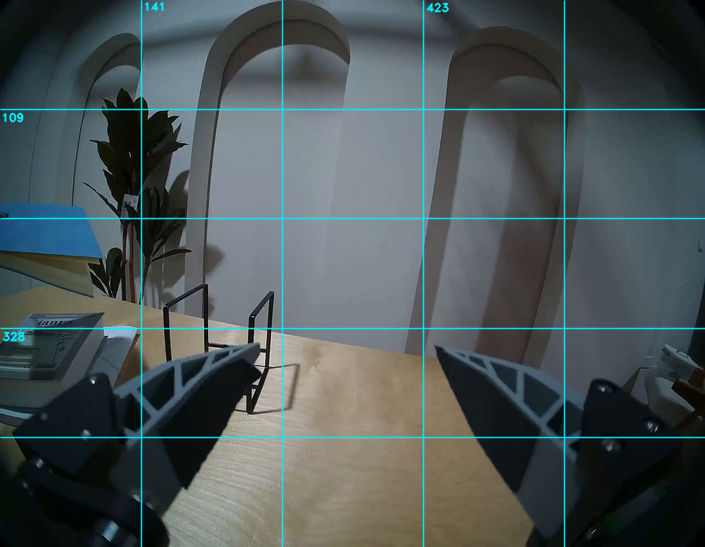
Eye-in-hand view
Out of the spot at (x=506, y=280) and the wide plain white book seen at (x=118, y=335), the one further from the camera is the spot at (x=506, y=280).
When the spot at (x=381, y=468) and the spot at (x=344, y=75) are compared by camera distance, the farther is the spot at (x=344, y=75).
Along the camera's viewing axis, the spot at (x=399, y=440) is 33 cm out.
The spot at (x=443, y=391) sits 45 cm from the camera.
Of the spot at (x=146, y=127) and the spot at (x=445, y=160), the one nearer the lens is the spot at (x=146, y=127).
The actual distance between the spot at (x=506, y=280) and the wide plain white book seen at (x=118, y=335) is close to 173 cm.
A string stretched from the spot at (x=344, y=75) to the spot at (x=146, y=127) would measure 106 cm.
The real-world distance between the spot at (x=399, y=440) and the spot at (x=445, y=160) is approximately 147 cm.
